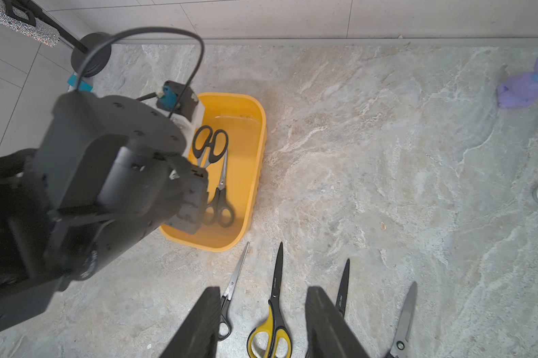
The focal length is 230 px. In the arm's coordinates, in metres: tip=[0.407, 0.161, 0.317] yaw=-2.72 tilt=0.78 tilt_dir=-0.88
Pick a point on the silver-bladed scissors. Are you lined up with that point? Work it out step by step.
Silver-bladed scissors: pixel (402, 341)
Going straight down, the gripper lands at: (309, 253)
Gap right in the image ~ 0.126 m
Gap up in the image ~ -0.106 m
Image right, in the arm's axes = (cos(yaw), sin(yaw)) = (cos(-2.72), sin(-2.72)) = (-0.912, -0.409)
Image up, in the arm's axes = (-sin(yaw), cos(yaw)) = (0.409, -0.912)
Move = gap right * image right + gap up * image up = 0.126 * (-0.912, -0.409) + (-0.106) * (0.409, -0.912) = (-0.158, 0.045) m
New position = tip + move = (0.407, 0.161) + (-0.158, 0.045) = (0.249, 0.206) m
Distance to move = sqrt((-0.158)**2 + 0.045**2) = 0.164 m
Lined up (within 0.02 m)? 0.164 >= 0.02, so no
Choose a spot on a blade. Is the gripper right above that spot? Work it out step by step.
Blade: pixel (341, 299)
Going straight down, the gripper lands at: (309, 253)
Gap right in the image ~ 0.047 m
Gap up in the image ~ -0.061 m
Image right, in the arm's axes = (cos(yaw), sin(yaw)) = (cos(-2.72), sin(-2.72)) = (-0.912, -0.409)
Image up, in the arm's axes = (-sin(yaw), cos(yaw)) = (0.409, -0.912)
Move = gap right * image right + gap up * image up = 0.047 * (-0.912, -0.409) + (-0.061) * (0.409, -0.912) = (-0.068, 0.036) m
New position = tip + move = (0.407, 0.161) + (-0.068, 0.036) = (0.339, 0.197) m
Distance to move = sqrt((-0.068)**2 + 0.036**2) = 0.077 m
Lined up (within 0.02 m)? 0.077 >= 0.02, so no
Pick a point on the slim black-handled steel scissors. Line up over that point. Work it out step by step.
Slim black-handled steel scissors: pixel (209, 143)
Going straight down, the gripper lands at: (309, 253)
Gap right in the image ~ -0.188 m
Gap up in the image ~ 0.192 m
Image right, in the arm's axes = (cos(yaw), sin(yaw)) = (cos(-2.72), sin(-2.72)) = (-0.912, -0.409)
Image up, in the arm's axes = (-sin(yaw), cos(yaw)) = (0.409, -0.912)
Move = gap right * image right + gap up * image up = -0.188 * (-0.912, -0.409) + 0.192 * (0.409, -0.912) = (0.250, -0.098) m
New position = tip + move = (0.407, 0.161) + (0.250, -0.098) = (0.657, 0.063) m
Distance to move = sqrt(0.250**2 + (-0.098)**2) = 0.269 m
Lined up before moving (within 0.02 m)? 0.269 >= 0.02, so no
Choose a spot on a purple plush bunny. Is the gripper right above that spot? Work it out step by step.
Purple plush bunny: pixel (525, 86)
Going straight down, the gripper lands at: (309, 253)
Gap right in the image ~ 0.302 m
Gap up in the image ~ 0.211 m
Image right, in the arm's axes = (cos(yaw), sin(yaw)) = (cos(-2.72), sin(-2.72)) = (-0.912, -0.409)
Image up, in the arm's axes = (-sin(yaw), cos(yaw)) = (0.409, -0.912)
Move = gap right * image right + gap up * image up = 0.302 * (-0.912, -0.409) + 0.211 * (0.409, -0.912) = (-0.189, -0.316) m
New position = tip + move = (0.407, 0.161) + (-0.189, -0.316) = (0.218, -0.155) m
Distance to move = sqrt((-0.189)**2 + (-0.316)**2) = 0.368 m
Lined up (within 0.02 m)? 0.368 >= 0.02, so no
